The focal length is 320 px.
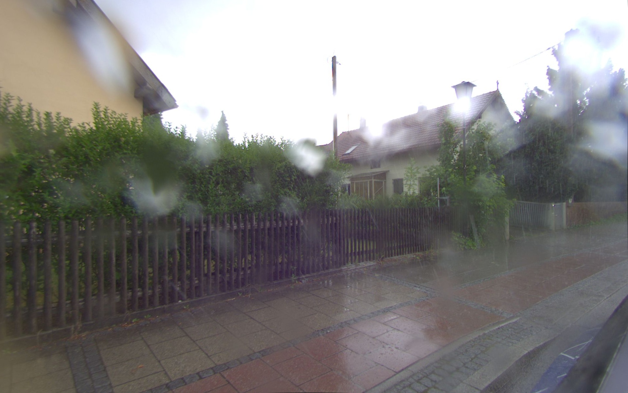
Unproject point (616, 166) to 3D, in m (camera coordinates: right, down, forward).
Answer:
(18.24, -1.49, 19.35)

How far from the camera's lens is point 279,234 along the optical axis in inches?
191

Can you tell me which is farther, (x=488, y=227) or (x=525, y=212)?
(x=525, y=212)

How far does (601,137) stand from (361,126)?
51.4 feet

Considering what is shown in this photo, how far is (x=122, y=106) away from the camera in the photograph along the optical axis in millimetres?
8234

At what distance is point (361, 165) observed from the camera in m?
22.6

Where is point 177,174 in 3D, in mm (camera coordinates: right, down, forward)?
(-1663, -220, 4088)

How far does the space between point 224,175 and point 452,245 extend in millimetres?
6137

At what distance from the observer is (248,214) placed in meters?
4.51

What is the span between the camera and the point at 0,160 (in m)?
2.90

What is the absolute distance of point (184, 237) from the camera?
4209 mm

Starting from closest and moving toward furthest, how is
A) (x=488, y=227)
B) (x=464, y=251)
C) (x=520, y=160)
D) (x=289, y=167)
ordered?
1. (x=289, y=167)
2. (x=464, y=251)
3. (x=488, y=227)
4. (x=520, y=160)

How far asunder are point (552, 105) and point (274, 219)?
22672mm

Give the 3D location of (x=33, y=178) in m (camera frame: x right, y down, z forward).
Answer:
(-2.66, -0.13, 3.12)

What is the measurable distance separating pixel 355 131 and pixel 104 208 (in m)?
25.8

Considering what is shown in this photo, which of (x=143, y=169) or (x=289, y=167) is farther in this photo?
(x=289, y=167)

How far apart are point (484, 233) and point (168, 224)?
843cm

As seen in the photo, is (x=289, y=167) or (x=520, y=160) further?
(x=520, y=160)

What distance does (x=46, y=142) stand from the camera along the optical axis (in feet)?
10.9

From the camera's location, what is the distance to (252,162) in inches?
188

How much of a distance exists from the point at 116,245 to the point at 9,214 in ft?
3.84

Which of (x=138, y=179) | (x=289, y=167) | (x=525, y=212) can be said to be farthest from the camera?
(x=525, y=212)

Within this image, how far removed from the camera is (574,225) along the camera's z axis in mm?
13573
